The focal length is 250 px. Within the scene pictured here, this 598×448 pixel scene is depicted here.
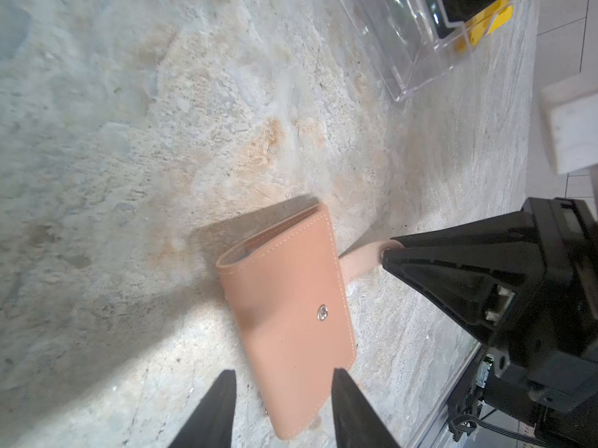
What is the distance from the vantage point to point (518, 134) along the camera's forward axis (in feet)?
1.439

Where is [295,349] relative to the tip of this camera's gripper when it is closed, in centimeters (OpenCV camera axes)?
(0.4, 1.0, 4.5)

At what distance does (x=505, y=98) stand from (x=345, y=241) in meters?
0.369

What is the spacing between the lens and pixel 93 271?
0.086 metres

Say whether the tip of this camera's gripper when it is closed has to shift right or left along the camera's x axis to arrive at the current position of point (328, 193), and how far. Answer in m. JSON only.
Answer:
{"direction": "right", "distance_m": 0.025}

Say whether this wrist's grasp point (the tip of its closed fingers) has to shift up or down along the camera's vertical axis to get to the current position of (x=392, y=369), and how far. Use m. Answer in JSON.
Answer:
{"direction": "down", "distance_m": 0.075}

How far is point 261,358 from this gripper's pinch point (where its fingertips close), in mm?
34

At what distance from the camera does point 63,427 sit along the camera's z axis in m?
0.083

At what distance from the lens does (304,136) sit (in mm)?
146

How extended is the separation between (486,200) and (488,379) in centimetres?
24.4

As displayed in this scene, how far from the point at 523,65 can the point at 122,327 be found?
0.588 meters

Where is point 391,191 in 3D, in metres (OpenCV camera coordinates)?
(0.074, -0.024, 0.209)

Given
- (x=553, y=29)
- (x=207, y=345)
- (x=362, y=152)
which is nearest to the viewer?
(x=207, y=345)

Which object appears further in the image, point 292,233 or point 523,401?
point 523,401

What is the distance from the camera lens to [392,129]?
0.664 ft

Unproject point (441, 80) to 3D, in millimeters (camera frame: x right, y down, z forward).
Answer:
(133, -125, 249)

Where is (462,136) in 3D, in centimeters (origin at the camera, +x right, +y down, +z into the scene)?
(18.1, -9.1, 29.4)

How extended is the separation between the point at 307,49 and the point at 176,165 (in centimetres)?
9.6

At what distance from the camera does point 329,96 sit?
0.155 meters

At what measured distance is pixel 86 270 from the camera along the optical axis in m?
0.085

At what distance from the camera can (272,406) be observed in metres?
0.131

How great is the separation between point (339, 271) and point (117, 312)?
0.385ft

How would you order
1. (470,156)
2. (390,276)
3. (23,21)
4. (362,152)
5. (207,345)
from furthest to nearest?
(470,156) > (390,276) > (362,152) > (207,345) > (23,21)

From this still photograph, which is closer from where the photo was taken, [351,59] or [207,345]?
[207,345]

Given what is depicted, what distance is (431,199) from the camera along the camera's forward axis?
0.259 metres

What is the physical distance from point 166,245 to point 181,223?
11mm

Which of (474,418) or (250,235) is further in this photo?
(474,418)
